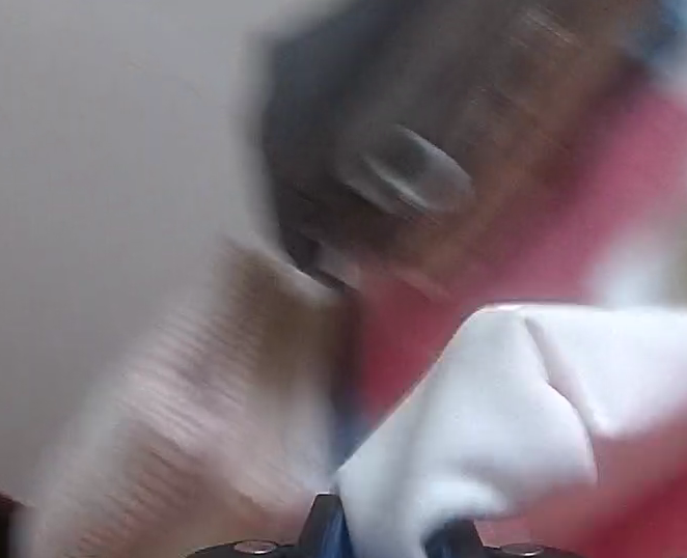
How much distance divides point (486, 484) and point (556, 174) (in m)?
0.309

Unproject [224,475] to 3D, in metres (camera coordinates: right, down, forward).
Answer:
(-0.070, 0.114, 0.438)

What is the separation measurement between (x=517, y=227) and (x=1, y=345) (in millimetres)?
1451

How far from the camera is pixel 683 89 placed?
34.5 cm

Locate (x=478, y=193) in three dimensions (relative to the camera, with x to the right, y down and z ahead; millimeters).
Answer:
(72, -46, 407)

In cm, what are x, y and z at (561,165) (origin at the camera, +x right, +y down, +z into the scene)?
(11.7, -6.3, 40.6)

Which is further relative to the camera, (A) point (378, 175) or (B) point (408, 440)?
(A) point (378, 175)

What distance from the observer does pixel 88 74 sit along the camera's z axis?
4.265 ft

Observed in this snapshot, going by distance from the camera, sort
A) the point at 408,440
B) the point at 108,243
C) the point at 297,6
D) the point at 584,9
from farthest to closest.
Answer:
the point at 108,243, the point at 297,6, the point at 584,9, the point at 408,440

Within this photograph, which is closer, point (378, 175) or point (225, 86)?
point (378, 175)

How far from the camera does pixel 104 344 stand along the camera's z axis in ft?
5.153

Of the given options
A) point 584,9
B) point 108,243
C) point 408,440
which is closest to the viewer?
point 408,440

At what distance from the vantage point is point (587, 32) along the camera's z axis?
362 millimetres

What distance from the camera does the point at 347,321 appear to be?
0.583 meters

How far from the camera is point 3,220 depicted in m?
1.441

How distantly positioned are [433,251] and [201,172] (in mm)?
1023

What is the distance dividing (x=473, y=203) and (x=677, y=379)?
0.269 m

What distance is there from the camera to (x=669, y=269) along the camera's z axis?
242mm

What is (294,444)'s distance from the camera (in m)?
0.469

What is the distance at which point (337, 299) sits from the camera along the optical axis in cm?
60.1

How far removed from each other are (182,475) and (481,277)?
0.681ft

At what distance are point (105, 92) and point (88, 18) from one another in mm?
140

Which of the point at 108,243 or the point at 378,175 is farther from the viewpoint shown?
the point at 108,243
